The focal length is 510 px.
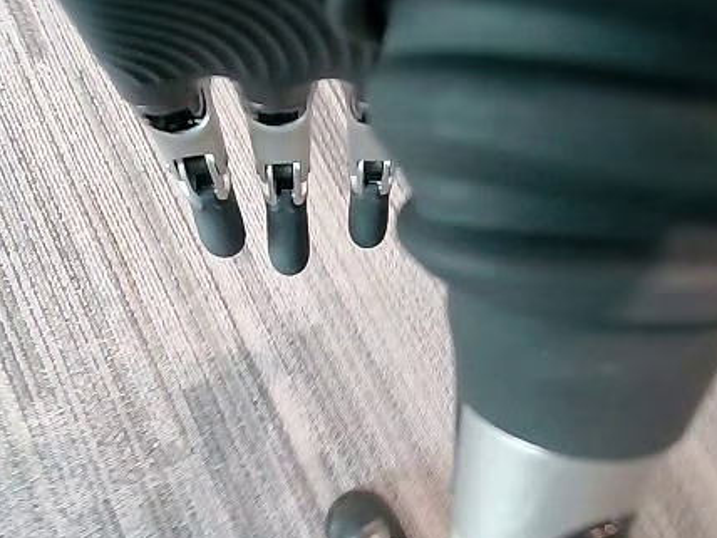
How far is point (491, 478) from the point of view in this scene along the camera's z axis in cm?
6.2

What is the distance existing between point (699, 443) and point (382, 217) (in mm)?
407

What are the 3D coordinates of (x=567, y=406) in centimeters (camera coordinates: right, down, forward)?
(2.3, 1.5, 5.7)

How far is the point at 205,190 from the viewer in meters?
0.150

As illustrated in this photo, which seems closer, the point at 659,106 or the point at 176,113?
the point at 659,106

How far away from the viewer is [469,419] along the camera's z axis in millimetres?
65

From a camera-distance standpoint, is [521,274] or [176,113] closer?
[521,274]

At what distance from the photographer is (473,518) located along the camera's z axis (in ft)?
0.210

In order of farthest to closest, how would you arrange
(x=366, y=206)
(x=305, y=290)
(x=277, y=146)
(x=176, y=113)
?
(x=305, y=290), (x=366, y=206), (x=277, y=146), (x=176, y=113)

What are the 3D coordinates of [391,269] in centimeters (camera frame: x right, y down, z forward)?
(2.7, 0.1, 44.5)

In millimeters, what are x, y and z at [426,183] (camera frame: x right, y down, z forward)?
(7, -9, 58)

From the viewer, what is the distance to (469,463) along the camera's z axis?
0.065 m

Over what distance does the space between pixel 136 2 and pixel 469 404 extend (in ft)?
0.223

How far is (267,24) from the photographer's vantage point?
75mm

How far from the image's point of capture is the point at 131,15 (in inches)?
2.84

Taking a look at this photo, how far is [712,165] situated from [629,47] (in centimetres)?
1.3

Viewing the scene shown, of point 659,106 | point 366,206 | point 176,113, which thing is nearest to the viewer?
point 659,106

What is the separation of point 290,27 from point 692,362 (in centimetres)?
6.6

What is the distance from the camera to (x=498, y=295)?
0.182 ft

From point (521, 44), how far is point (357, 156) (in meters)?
0.100

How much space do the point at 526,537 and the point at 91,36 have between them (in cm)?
9.3

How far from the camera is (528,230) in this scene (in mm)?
53
